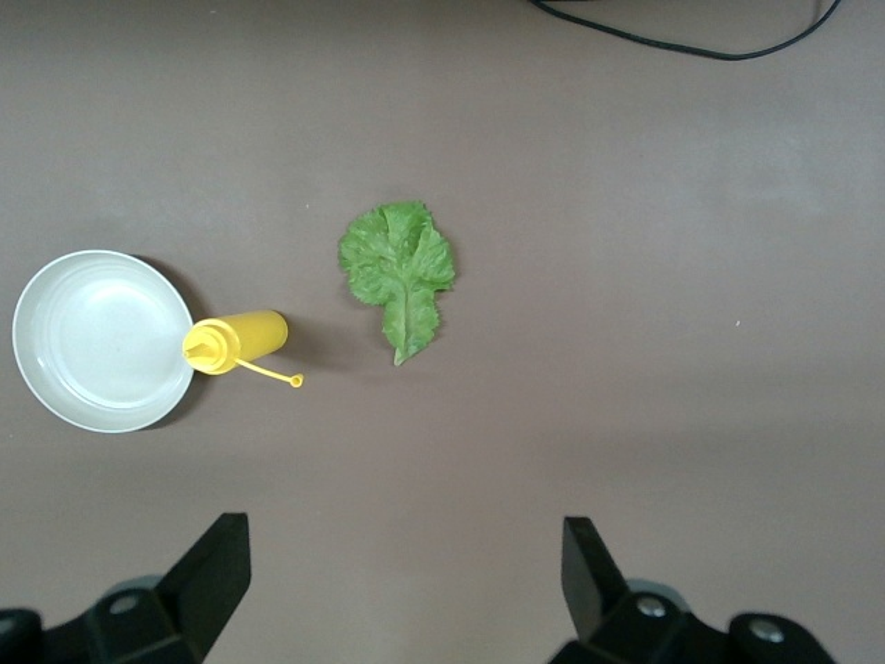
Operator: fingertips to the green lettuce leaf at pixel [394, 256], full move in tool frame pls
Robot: Left by 3.9 cm, up by 9.4 cm and forward by 41.4 cm.
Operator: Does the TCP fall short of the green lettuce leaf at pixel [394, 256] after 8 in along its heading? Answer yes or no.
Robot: Yes.
